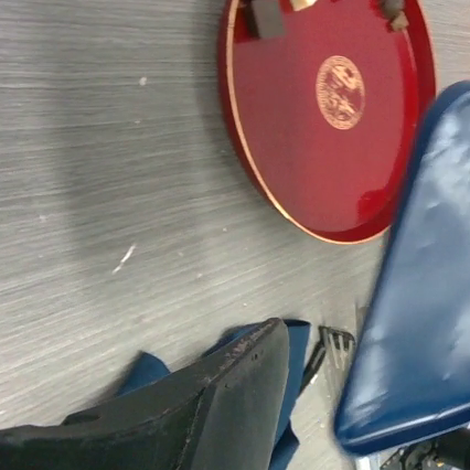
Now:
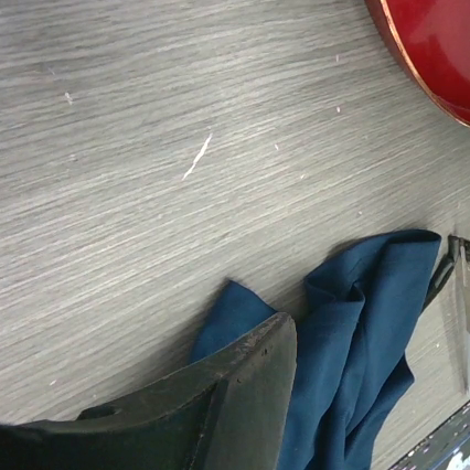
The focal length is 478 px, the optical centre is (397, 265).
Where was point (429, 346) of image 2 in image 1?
[314, 426]
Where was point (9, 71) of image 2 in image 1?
[9, 201]
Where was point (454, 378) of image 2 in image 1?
[342, 462]
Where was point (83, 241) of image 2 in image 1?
[36, 315]
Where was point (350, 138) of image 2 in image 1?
[234, 249]
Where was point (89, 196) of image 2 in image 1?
[46, 283]
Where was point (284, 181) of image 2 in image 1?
[186, 278]
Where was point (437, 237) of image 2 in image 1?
[308, 324]
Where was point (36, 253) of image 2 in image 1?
[2, 323]
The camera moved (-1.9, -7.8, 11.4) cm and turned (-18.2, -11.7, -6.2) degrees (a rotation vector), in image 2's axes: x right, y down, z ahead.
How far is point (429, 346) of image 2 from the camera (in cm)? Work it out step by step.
In image 1: (314, 426)
Lens distortion: small
Corrected for the turn = (314, 426) rotated by (18.2, 11.7, 6.2) degrees = (407, 263)
Shift in y = 263 − 346 = -83 px
Pixels from centre = 263 − 265 = -2 px
Depth = (focal length × move down − pixels from centre × move ahead) / shift = (478 × (-7.8) − (-2) × 11.4) / (-83) = (-3728.4 − (-22.8)) / (-83) = -3705.6 / (-83) = 44.6 cm
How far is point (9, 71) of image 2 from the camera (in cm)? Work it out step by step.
In image 1: (9, 201)
Lens distortion: too large to triangulate
Depth by eye ≈ 16.9 cm
